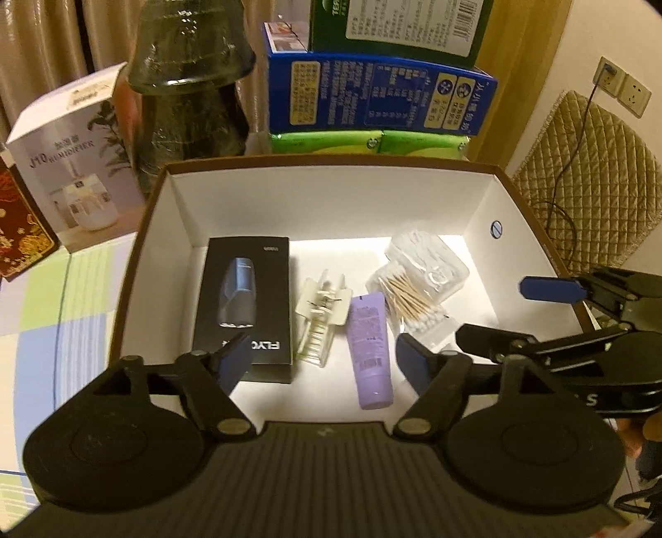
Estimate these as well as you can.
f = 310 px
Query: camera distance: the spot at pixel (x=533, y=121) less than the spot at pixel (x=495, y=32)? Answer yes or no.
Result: No
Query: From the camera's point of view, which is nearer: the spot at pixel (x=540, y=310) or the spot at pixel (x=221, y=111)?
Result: The spot at pixel (x=540, y=310)
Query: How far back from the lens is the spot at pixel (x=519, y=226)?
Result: 268mm
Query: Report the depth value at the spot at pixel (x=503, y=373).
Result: 78mm
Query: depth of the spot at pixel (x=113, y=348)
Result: 144mm
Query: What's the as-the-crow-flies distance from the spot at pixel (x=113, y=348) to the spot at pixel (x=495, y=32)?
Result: 794mm
